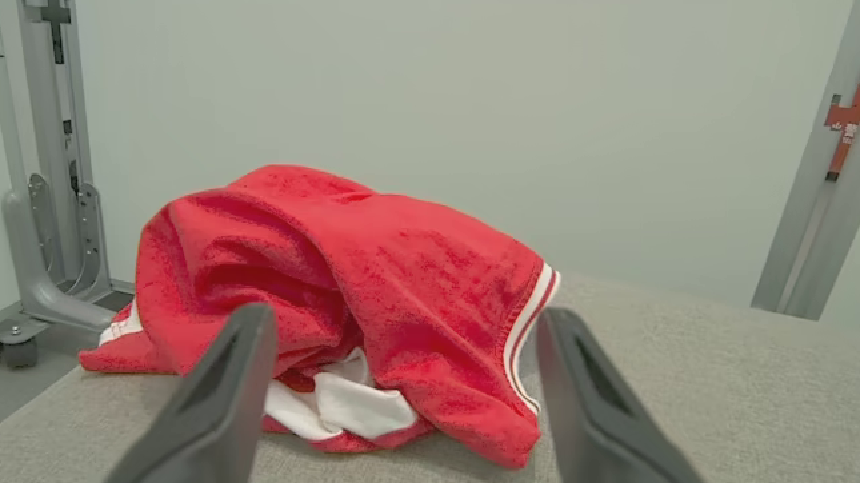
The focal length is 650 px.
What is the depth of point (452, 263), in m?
0.33
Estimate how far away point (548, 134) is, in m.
0.80
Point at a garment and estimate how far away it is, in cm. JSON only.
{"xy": [358, 299], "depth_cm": 28.5}
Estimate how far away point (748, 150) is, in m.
0.74
